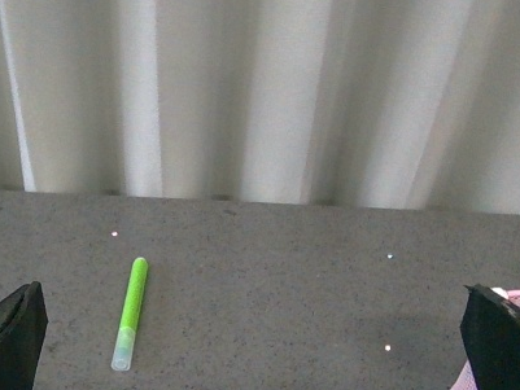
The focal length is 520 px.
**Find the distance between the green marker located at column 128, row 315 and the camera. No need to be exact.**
46 cm

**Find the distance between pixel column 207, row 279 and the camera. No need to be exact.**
53 cm

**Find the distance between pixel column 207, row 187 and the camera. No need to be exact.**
67 cm

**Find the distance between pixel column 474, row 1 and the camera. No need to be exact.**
54 cm

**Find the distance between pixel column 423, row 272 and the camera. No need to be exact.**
58 cm

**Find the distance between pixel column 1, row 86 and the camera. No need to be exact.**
59 cm

